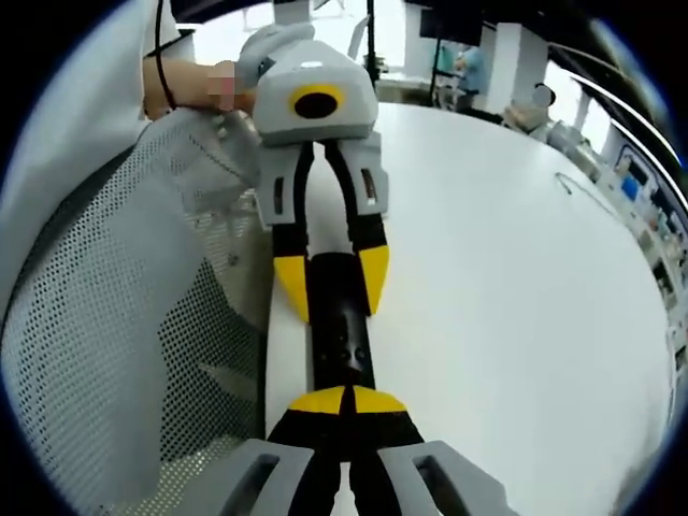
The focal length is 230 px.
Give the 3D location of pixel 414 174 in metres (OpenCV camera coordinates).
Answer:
(0.099, -0.146, 0.294)

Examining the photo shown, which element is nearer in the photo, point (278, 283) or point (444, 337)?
point (444, 337)

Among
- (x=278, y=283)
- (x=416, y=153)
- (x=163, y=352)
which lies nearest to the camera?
(x=163, y=352)

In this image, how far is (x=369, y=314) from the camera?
16.1 cm

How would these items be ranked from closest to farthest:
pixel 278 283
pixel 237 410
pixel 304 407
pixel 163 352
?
1. pixel 304 407
2. pixel 163 352
3. pixel 237 410
4. pixel 278 283

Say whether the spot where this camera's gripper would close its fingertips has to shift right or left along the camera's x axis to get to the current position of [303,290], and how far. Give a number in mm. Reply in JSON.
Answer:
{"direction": "left", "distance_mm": 39}

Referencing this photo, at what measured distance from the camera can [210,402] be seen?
130mm

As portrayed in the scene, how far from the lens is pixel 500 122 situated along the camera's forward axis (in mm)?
1344

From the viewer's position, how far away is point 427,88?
139.8 centimetres

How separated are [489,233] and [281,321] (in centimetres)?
24.1

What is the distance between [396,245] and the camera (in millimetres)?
213

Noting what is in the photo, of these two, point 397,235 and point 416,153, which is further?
point 416,153

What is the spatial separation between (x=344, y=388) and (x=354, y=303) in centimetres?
6.1

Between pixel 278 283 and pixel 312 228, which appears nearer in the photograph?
pixel 278 283

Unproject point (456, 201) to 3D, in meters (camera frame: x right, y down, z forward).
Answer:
(0.144, -0.097, 0.259)

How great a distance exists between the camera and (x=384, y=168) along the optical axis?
0.30 metres

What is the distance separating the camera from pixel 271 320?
16.9 cm

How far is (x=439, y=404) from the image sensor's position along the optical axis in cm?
13.0

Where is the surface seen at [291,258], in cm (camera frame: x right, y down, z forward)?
(-3.4, -1.1, 14.2)

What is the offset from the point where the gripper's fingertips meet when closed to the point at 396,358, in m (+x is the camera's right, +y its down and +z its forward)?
(0.025, 0.003, 0.024)

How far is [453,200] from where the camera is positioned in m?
0.26

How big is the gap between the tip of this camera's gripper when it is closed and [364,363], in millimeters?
6

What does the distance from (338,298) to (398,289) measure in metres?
0.06

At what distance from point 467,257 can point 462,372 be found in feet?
0.38

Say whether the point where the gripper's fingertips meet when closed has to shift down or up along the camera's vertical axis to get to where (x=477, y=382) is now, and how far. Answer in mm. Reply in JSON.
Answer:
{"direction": "down", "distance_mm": 24}

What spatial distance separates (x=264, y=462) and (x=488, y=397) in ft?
0.52

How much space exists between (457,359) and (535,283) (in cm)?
14.0
